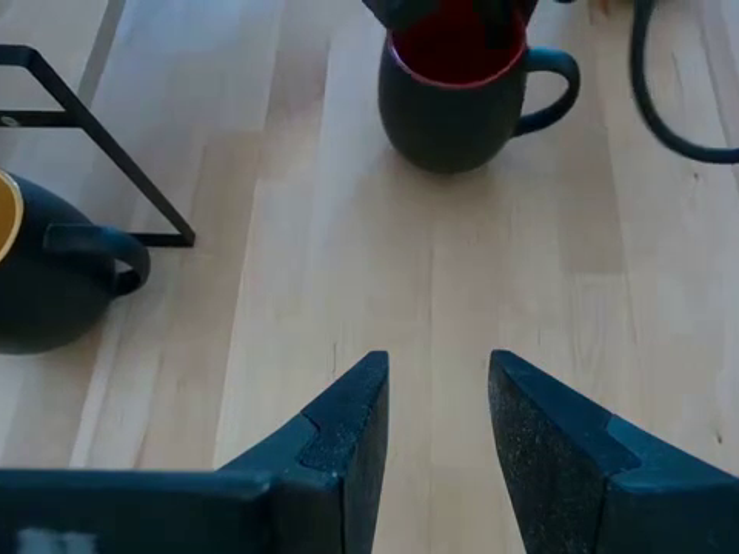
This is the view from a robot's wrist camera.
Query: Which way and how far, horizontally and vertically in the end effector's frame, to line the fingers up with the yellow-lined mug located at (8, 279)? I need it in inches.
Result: Left by 8.4 in; down by 1.3 in
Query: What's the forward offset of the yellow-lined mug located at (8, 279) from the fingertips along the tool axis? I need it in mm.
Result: Around 150 mm
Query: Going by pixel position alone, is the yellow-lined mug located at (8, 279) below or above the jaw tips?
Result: Above
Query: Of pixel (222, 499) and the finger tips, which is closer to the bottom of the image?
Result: Pixel (222, 499)
